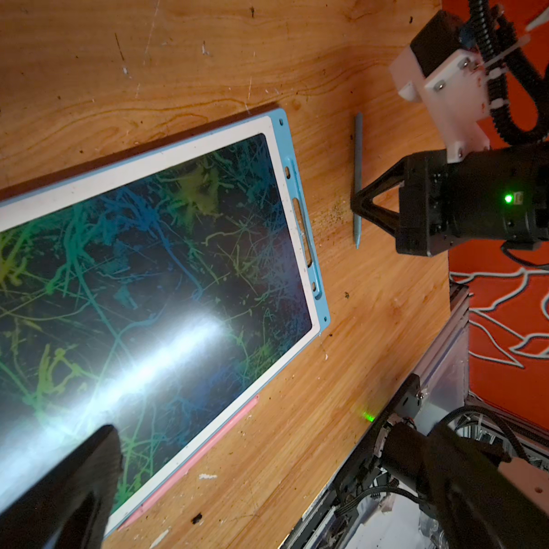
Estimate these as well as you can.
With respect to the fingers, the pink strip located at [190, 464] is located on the left.
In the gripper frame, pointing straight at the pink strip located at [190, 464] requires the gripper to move down.
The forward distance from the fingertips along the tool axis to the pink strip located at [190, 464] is 0.08 meters.
